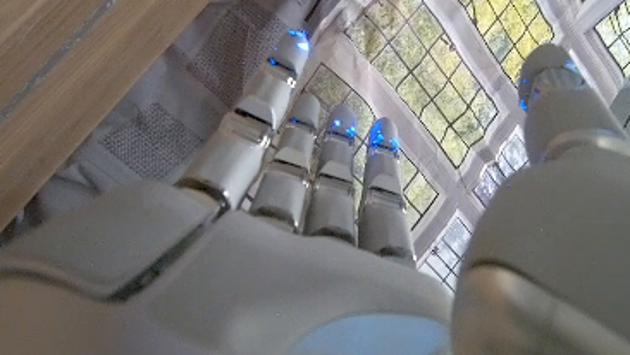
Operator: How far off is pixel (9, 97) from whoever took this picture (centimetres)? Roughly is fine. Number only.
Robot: 42
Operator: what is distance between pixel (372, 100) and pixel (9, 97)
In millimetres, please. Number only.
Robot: 486
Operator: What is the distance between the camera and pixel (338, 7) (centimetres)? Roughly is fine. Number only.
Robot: 68
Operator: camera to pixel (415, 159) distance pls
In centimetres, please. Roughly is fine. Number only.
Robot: 74
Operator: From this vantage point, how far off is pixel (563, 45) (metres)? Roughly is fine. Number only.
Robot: 0.81
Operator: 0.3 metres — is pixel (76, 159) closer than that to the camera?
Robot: No.
